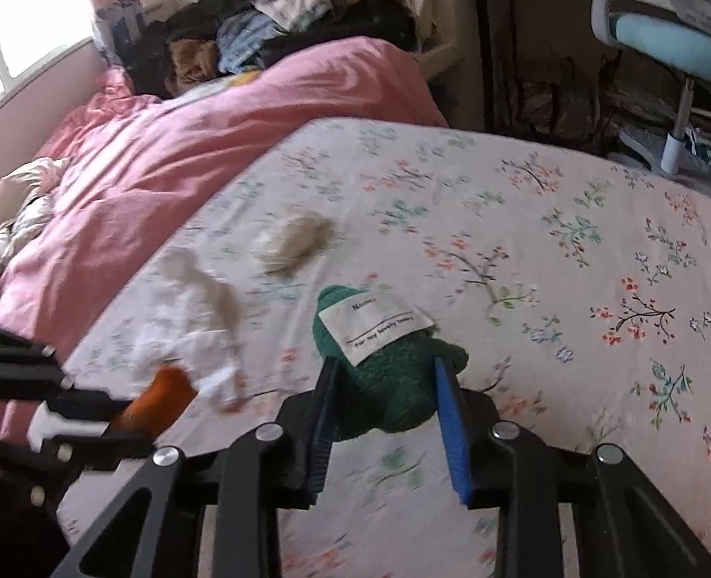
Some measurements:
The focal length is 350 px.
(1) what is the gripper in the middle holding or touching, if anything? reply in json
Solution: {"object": "green plush item with a white label"}
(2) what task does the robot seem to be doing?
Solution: picking up a soft item from the bed
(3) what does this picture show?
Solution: a robot gripper is closing around a small green plush item with a white label on a floral sheet, with pink bedding and a pile of clothes behind it.
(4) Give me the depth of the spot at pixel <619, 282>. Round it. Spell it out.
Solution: Seventeen centimetres.
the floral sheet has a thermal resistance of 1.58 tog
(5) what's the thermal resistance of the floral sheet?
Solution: 1.58 tog
